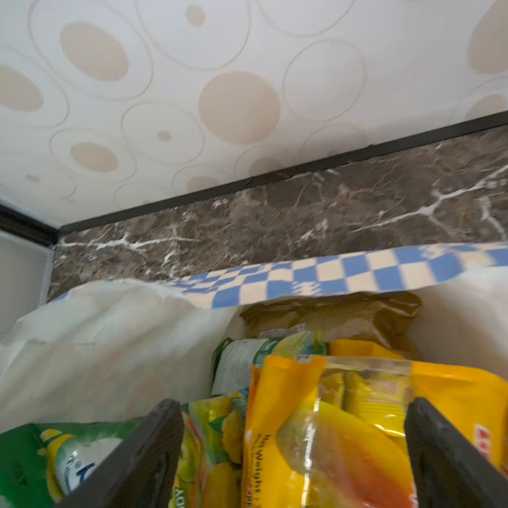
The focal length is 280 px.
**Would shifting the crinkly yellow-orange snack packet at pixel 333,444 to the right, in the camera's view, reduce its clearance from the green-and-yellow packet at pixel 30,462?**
no

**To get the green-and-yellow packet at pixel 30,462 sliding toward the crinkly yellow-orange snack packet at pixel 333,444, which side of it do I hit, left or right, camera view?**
left

